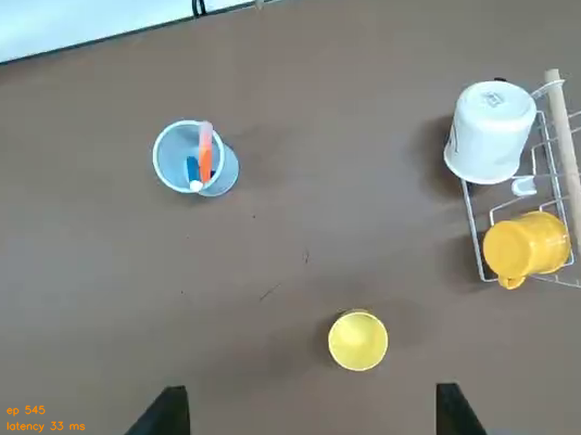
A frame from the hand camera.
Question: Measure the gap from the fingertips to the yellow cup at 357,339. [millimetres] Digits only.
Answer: 434

